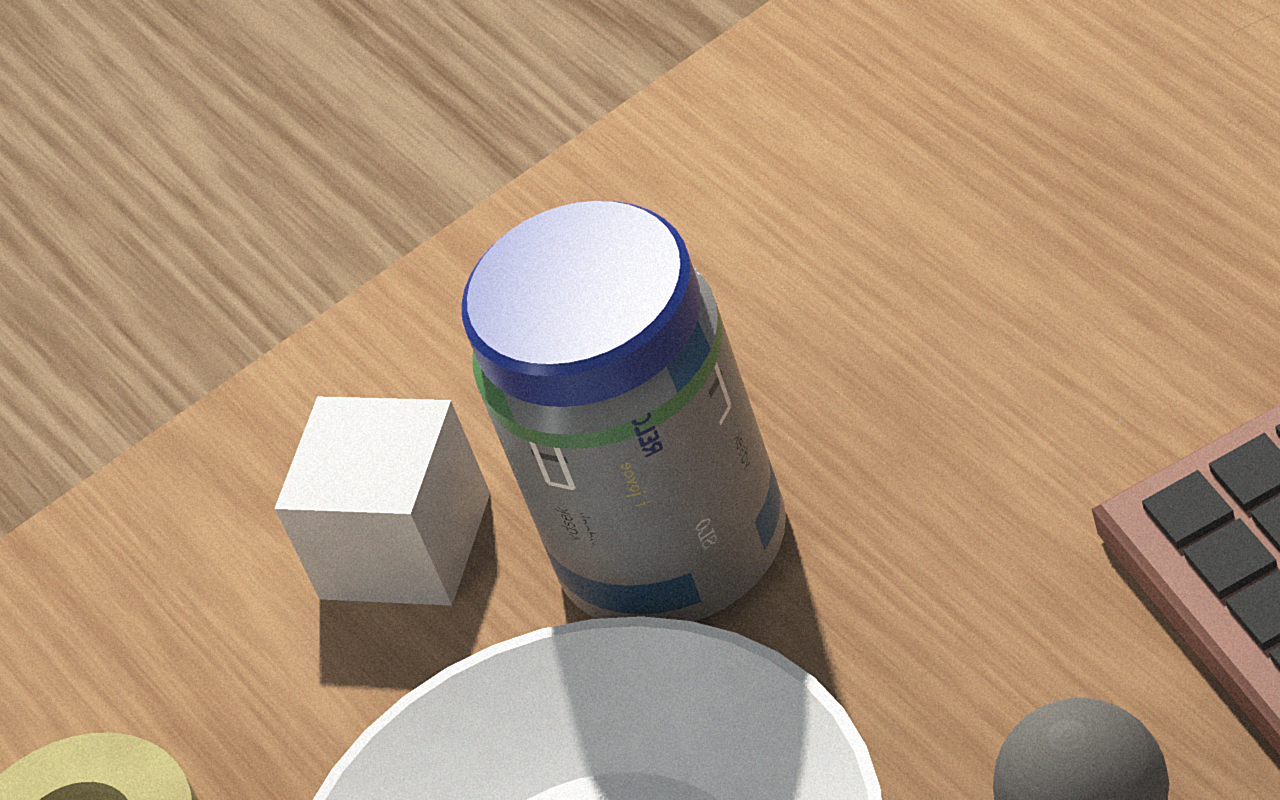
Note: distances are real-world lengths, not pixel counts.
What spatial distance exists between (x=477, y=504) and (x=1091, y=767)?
20.9 centimetres

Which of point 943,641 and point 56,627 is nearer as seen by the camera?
point 943,641

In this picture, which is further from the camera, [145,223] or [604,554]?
[145,223]

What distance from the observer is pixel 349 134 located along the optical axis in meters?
2.404

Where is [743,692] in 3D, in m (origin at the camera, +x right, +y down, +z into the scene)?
(0.025, 0.070, 0.912)

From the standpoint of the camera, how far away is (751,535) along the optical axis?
0.940 metres

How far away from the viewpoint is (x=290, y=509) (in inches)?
37.85

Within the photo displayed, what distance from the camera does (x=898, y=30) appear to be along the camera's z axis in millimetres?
1078

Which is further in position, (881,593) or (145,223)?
(145,223)

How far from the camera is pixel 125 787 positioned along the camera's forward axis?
3.079 feet

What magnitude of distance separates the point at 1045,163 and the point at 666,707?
0.666 ft

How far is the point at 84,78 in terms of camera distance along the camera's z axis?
8.217 ft

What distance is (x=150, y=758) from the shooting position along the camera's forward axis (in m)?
0.943

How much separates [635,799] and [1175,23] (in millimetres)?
284

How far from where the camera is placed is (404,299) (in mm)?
1056

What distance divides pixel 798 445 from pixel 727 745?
103 millimetres

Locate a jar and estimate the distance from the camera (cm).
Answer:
(623,413), 89.2 cm

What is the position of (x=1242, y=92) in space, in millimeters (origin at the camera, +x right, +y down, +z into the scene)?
(162, -83, 1029)
